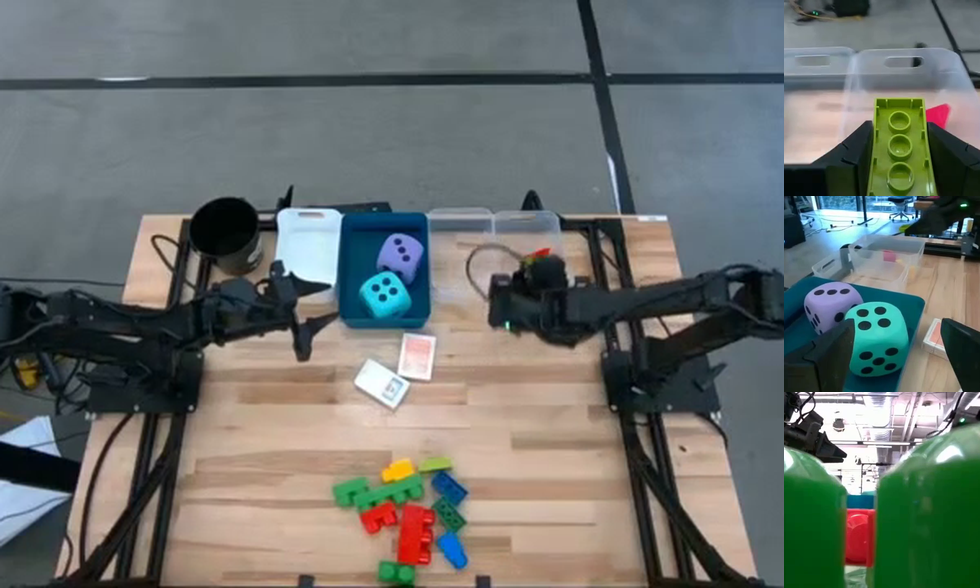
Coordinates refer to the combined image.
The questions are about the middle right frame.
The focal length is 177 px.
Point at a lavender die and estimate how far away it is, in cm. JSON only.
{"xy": [830, 307], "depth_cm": 26.7}
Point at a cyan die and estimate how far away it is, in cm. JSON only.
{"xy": [875, 338], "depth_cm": 21.2}
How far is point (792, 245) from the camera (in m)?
3.34
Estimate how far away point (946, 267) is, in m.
0.54
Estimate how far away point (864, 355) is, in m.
0.22
